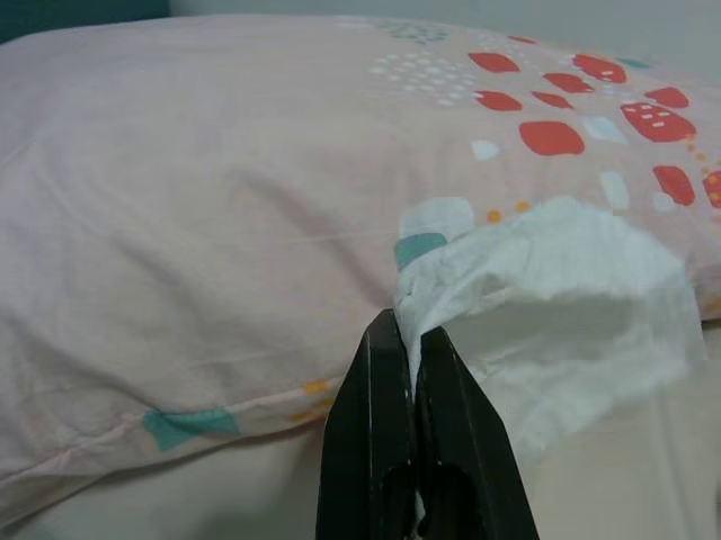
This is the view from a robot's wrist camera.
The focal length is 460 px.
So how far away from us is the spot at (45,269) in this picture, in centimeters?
15.4 centimeters

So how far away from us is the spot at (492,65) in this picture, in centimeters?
27.7 centimeters

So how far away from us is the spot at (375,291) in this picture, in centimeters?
19.8 centimeters

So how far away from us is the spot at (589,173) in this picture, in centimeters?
22.4 centimeters

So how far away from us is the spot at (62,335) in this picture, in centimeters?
15.3 centimeters

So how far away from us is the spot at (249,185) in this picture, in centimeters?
18.4 centimeters

